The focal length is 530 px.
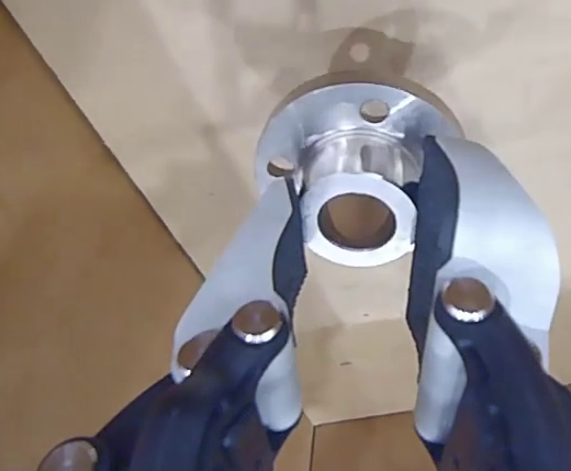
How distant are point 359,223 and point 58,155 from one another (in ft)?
0.359

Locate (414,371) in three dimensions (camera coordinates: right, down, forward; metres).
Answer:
(0.063, 0.069, 0.264)

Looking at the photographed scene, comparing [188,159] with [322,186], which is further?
[188,159]

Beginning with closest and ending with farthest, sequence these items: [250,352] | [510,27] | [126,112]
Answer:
[250,352] → [510,27] → [126,112]

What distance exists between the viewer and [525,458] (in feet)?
0.209

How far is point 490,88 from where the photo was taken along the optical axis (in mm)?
160

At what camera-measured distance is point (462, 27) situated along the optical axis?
5.86 inches

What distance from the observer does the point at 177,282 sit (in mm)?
228

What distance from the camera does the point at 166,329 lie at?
21.9cm

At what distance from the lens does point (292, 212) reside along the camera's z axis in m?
0.115

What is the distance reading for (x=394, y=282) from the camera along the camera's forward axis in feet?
0.738

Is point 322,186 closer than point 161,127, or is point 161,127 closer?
point 322,186

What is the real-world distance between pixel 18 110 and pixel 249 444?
0.446 feet

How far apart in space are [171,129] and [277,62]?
0.047 metres

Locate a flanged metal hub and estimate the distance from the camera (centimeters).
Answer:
(348, 129), 12.2 centimeters

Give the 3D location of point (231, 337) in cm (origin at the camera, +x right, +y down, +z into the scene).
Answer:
(-0.9, 1.7, 9.0)

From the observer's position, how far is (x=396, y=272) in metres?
0.221

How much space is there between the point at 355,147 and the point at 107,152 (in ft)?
0.378
